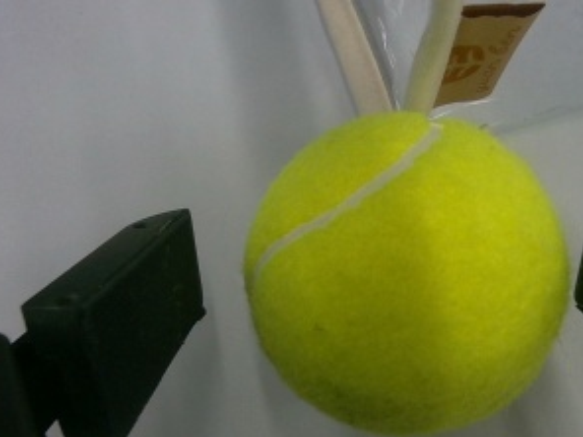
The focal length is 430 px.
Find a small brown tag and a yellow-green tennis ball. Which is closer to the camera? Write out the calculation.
Small brown tag: pixel (483, 44), depth ≈ 8.7 cm
Yellow-green tennis ball: pixel (408, 276), depth ≈ 6.4 cm
Compare the depths: 6.4 < 8.7
Closer: yellow-green tennis ball
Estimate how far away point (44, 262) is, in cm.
13.1
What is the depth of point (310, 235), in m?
0.069
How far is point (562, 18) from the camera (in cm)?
14.1
